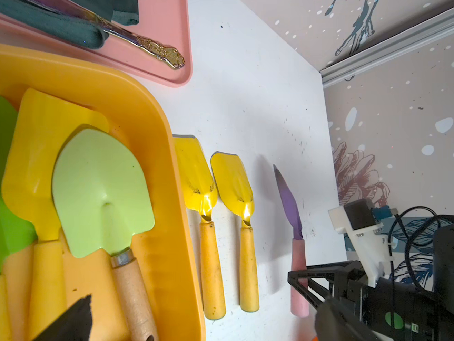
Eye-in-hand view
Query: Would the gripper's fingertips need to travel 700 millimetres or less in a straight line to reach the purple shovel seen at (299, 304)?
A) Yes B) No
Result: A) Yes
Query: With a reach of 100 millimetres from the fingertips, would the gripper be able to touch the yellow shovel seen at (235, 190) without moving the arm?
A) No B) Yes
Result: A) No
